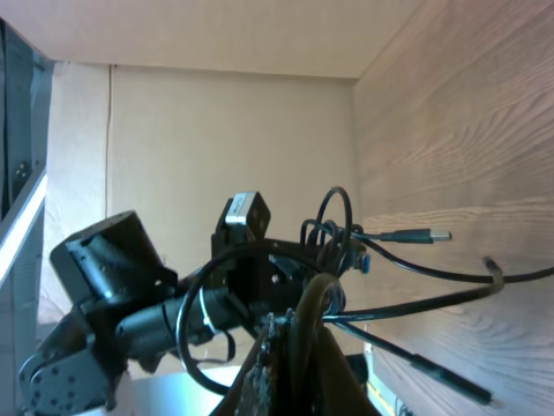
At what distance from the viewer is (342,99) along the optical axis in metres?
1.06

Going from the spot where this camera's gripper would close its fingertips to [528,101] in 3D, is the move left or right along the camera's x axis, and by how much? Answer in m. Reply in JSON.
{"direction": "right", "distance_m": 0.294}

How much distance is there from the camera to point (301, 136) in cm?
104.7

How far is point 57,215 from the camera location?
37.50 inches

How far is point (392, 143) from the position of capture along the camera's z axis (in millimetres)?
807

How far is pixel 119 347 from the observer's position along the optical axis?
318 millimetres

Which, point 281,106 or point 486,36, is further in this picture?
point 281,106

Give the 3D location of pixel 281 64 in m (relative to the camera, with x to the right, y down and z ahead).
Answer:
(0.012, -0.353, 0.918)

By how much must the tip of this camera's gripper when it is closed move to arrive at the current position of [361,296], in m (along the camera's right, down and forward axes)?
(0.231, 0.213, 0.939)

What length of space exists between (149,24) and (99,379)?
66.6cm

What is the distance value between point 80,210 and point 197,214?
0.924 feet

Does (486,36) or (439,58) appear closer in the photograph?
(486,36)

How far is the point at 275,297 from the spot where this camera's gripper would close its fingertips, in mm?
203

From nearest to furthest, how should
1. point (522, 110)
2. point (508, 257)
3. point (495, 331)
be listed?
point (522, 110)
point (508, 257)
point (495, 331)

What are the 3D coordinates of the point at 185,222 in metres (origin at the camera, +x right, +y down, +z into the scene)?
(-0.236, 0.038, 0.997)

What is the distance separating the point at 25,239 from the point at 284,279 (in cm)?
240.5

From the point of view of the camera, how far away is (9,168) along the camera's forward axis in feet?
7.78

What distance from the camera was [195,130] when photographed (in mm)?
1010

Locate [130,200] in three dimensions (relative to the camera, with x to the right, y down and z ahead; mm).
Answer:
(-368, -19, 982)

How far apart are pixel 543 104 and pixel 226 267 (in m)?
0.40

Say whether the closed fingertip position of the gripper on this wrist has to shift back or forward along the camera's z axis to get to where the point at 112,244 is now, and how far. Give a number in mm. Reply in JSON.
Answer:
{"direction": "forward", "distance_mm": 199}

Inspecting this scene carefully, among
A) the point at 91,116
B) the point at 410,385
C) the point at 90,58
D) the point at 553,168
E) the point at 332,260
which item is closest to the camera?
the point at 332,260

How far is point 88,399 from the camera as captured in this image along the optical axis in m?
0.31

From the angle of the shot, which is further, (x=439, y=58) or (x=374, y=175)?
(x=374, y=175)

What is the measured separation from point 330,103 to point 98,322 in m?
0.89

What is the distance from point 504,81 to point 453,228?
24.0cm

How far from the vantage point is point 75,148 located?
3.175 feet
